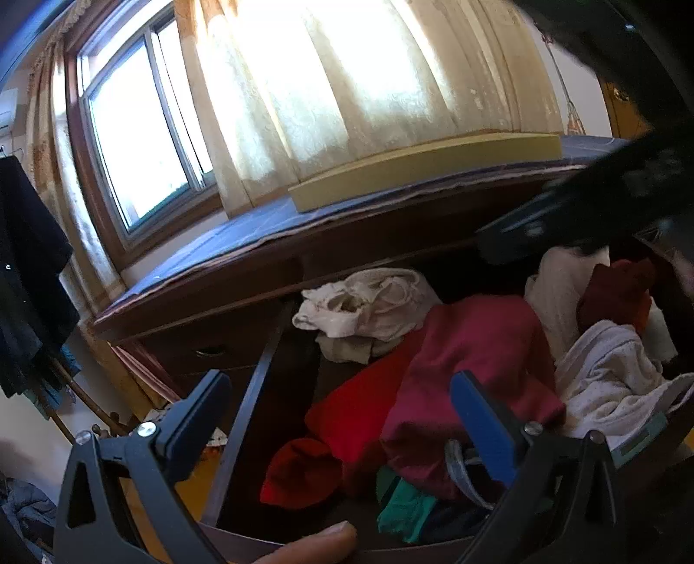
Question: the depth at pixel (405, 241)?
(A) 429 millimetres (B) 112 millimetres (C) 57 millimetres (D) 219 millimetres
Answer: D

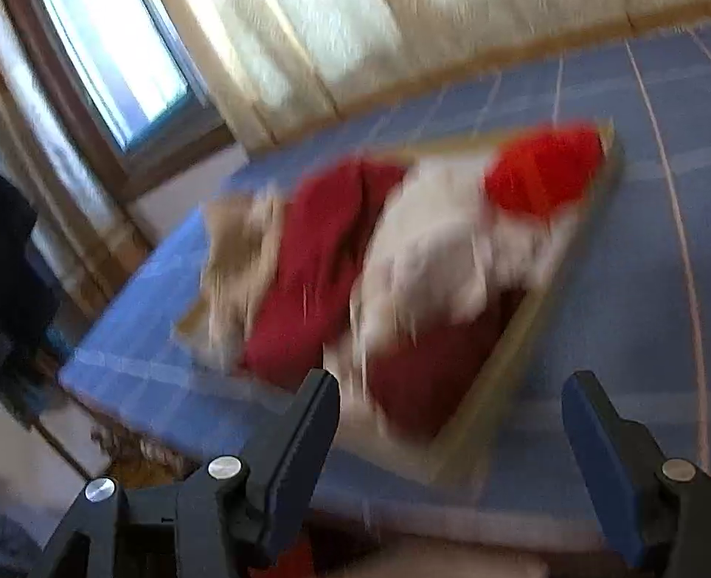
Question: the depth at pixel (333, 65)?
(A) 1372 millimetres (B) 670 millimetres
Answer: B

